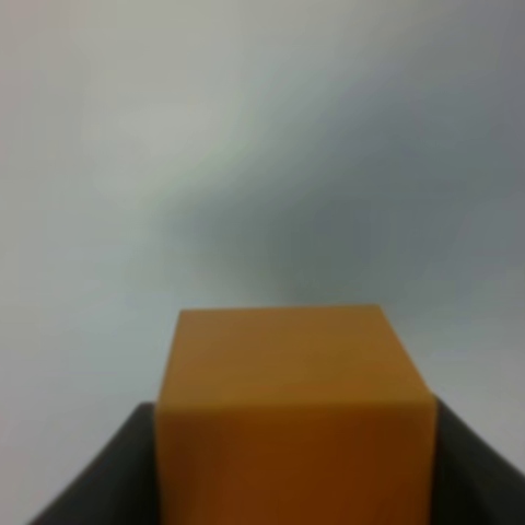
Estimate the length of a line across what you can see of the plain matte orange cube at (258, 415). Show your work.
True size ~ 4.2 cm
Opposite edges: (155, 415), (435, 415)
Size in pixels = 435 - 155 = 280 px
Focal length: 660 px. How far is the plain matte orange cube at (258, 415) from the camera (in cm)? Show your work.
Depth = focal length * true size / size in pixels = 660 * 4.2 / 280 = 9.9 cm
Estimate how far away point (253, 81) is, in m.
0.180
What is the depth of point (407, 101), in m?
0.178
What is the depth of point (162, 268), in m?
0.197
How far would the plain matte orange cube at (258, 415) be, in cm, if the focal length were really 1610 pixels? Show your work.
Depth = focal length * true size / size in pixels = 1610 * 4.2 / 280 = 24.1 cm
